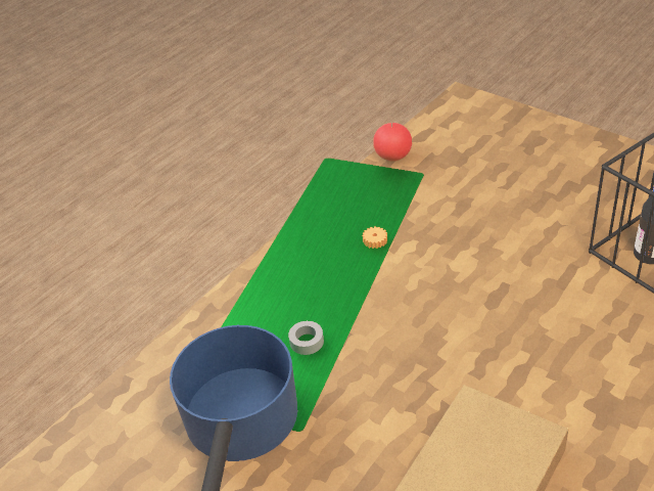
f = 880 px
[request] Estimate how far from the lens the surface at (473,105) is.
A) 0.86 m B) 1.80 m
[reply] B) 1.80 m
[request] Compared with the pot at (234,389), is the gear at (374,237) farther from the camera?
A) No B) Yes
[reply] B) Yes
[request] Depth check: which is nearer the camera, the surface at (129,336) or the surface at (156,484)?
A) the surface at (156,484) B) the surface at (129,336)
[reply] A) the surface at (156,484)
[request] Estimate the real-world distance between the surface at (129,336) and the pot at (234,389).
A) 1.98 m B) 0.89 m C) 1.33 m D) 0.60 m
[reply] C) 1.33 m
[request] Estimate the distance from the camera to the surface at (477,408).
A) 2.53 m B) 1.73 m C) 0.80 m D) 1.18 m
[reply] D) 1.18 m
[request] In this picture, how far from the camera is the surface at (580,358)?
A) 0.60 m B) 1.29 m
[reply] B) 1.29 m
[request] What's the as-the-crow-flies distance from the surface at (477,408) to the surface at (580,358)?
A) 0.21 m B) 0.12 m
[reply] A) 0.21 m
[request] Which lies at a shorter distance from the camera: the surface at (615,452) or the surface at (228,300)?
A) the surface at (228,300) B) the surface at (615,452)
[reply] B) the surface at (615,452)
